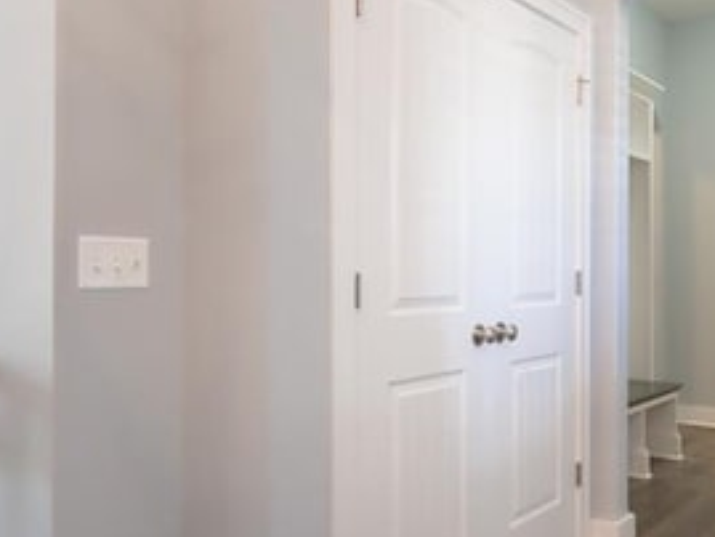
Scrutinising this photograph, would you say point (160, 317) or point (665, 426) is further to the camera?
point (665, 426)

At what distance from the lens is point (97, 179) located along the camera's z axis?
6.09 ft

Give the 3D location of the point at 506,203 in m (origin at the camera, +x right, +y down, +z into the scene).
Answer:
(0.51, -0.22, 2.54)

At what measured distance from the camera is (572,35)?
2.89 meters

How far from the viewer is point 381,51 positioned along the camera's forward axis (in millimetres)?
2071

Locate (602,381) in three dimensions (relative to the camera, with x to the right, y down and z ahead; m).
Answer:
(0.98, 0.45, 2.96)

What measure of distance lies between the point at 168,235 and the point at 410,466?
898 mm

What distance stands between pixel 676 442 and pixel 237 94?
3625mm

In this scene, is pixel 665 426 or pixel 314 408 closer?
pixel 314 408

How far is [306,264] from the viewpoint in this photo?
186 cm

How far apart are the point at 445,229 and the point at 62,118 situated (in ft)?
3.41

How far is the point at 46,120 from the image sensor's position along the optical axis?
71.3 inches

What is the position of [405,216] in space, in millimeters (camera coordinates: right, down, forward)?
(146, -146, 2151)

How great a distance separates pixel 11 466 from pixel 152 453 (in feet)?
0.96

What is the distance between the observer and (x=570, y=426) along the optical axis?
9.39 ft

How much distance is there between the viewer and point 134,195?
193cm

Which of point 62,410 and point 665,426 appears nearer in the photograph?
point 62,410

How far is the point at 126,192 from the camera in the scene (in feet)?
6.27

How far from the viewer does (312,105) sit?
187 centimetres

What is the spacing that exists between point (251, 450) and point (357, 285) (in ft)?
1.56

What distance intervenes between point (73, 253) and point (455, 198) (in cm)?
106
